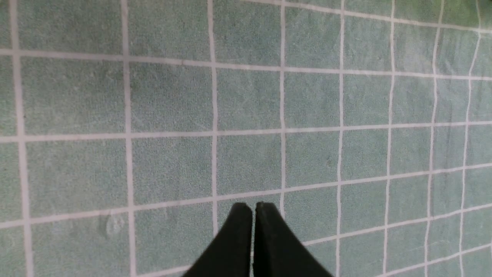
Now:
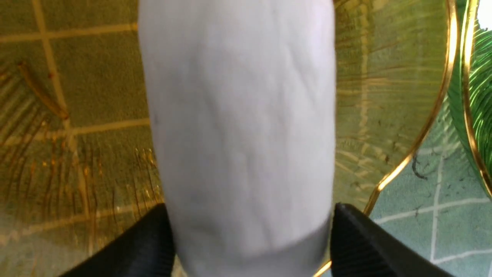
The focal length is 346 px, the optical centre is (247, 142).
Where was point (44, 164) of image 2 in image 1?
out of view
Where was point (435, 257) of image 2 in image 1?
[387, 12]
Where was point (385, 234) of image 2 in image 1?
on the gripper
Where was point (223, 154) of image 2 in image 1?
out of view
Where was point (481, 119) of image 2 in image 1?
out of view
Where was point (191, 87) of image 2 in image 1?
out of view
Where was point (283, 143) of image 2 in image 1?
out of view
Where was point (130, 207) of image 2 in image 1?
out of view
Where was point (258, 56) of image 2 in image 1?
out of view
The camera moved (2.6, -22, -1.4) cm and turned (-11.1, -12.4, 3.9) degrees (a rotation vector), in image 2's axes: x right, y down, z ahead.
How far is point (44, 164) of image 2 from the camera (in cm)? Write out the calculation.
In image 1: out of view, so can't triangulate
Estimated depth ≈ 14.9 cm
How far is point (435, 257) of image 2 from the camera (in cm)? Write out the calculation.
In image 1: (387, 12)
Lens distortion: small
Corrected for the turn = (387, 12) rotated by (11.1, 12.4, -3.9) degrees = (493, -111)
Disparity in y = -111 − 257 = -368 px
Pixels from centre = -111 − 142 = -253 px
Depth = (focal length × move down − pixels from centre × move ahead) / disparity = (346 × (-22) − (-253) × (-1.4)) / (-368) = (-7612 − 354.2) / (-368) = -7966.2 / (-368) = 21.6 cm
